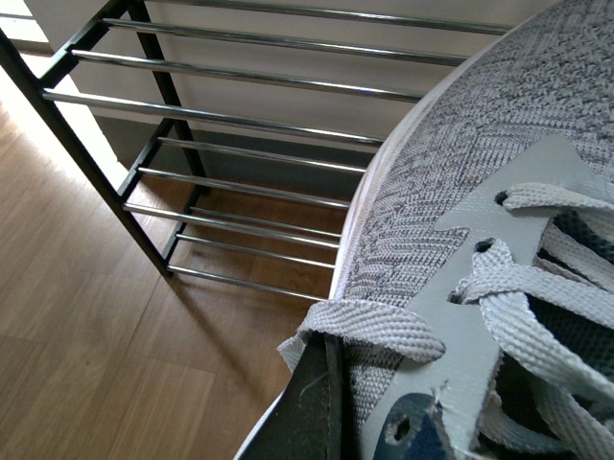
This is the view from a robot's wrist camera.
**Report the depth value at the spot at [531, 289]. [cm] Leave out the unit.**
6.7

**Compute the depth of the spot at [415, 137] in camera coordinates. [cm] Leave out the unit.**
11.9

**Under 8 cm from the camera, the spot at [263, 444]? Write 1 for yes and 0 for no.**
1

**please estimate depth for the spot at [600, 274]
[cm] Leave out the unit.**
7.7

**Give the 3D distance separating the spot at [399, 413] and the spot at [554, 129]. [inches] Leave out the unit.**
3.1

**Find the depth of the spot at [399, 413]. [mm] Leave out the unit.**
63

